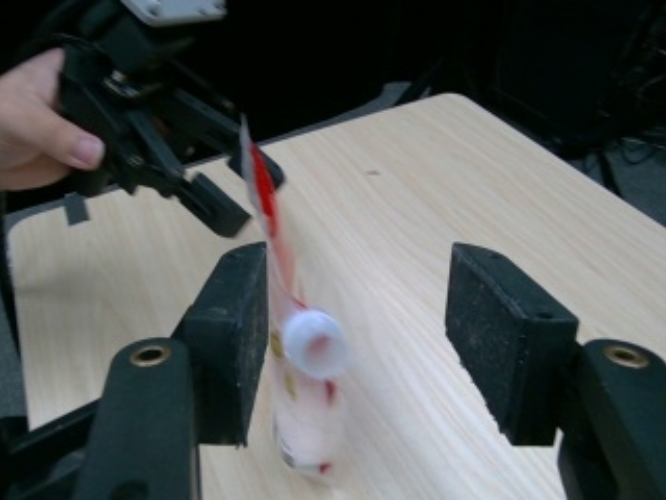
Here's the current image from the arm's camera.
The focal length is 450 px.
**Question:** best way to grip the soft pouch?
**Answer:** Gently, without squeezing hard.

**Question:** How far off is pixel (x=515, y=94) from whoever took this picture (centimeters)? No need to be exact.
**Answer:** 147

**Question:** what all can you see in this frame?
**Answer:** A light wood table, a white and red pouch with a round white cap, black gripper jaws, and a hand holding another black gripper.

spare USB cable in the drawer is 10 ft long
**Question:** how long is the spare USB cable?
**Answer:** The spare USB cable is 10 ft long.

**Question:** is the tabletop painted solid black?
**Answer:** No, it's a light wood-grain surface.

